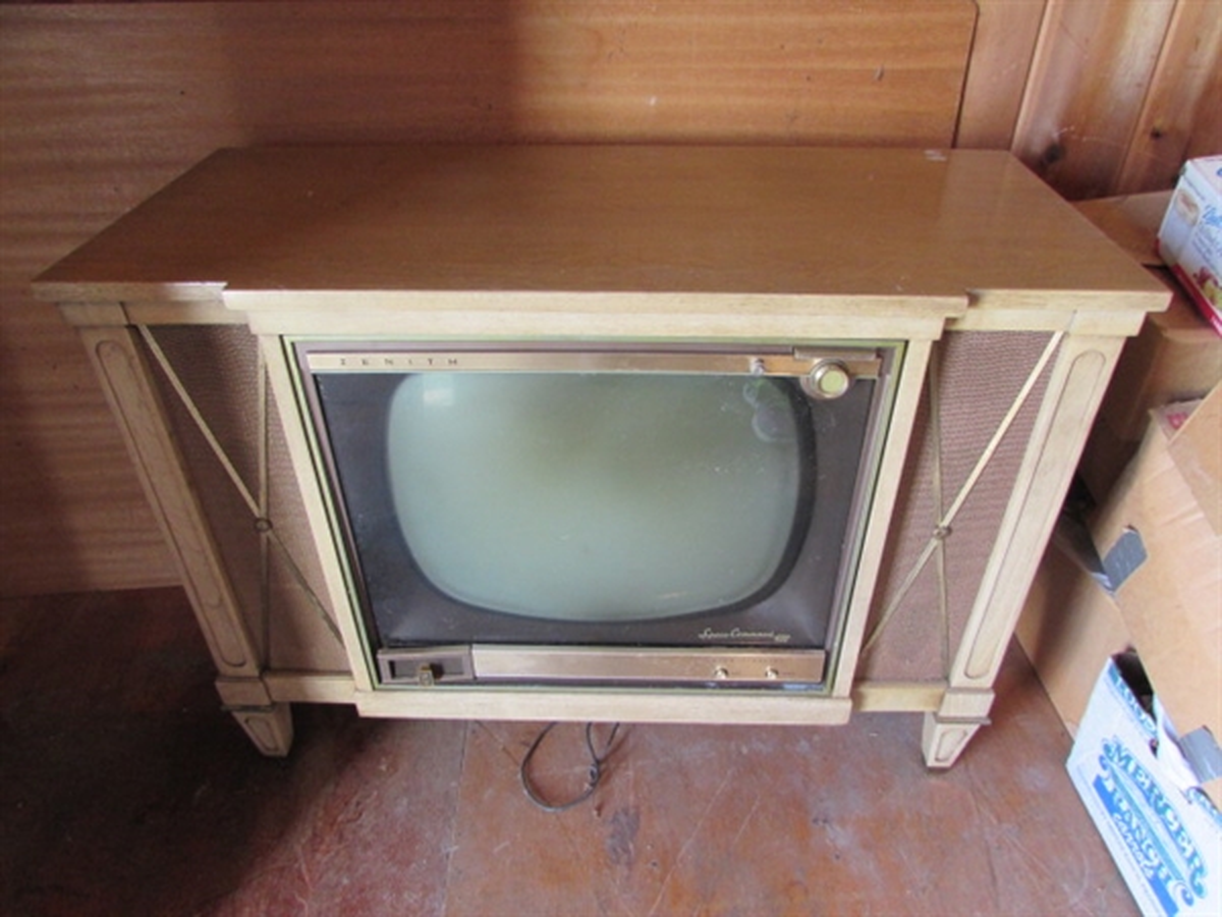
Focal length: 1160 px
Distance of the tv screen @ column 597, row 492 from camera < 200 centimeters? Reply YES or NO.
YES
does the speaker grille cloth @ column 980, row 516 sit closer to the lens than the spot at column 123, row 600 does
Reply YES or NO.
YES
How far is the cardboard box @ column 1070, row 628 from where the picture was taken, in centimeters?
Roughly 154.4 centimeters from the viewpoint.
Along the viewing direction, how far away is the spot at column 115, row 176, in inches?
58.5 inches or so.
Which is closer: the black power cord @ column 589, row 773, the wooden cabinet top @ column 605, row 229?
That would be the wooden cabinet top.
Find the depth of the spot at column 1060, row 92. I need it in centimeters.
It's 144.1 centimeters away.
